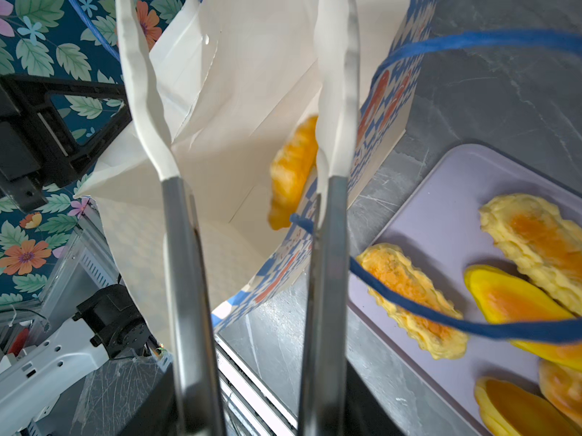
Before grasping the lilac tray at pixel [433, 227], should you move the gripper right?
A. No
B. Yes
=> B
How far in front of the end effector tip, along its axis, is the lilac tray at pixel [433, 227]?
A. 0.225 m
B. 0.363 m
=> A
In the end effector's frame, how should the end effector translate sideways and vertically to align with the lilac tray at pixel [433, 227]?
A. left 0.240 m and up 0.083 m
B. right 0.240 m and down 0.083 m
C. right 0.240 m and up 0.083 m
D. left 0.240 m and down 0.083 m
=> B
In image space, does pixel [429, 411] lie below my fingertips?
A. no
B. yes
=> B
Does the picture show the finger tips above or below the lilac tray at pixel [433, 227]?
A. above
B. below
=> B
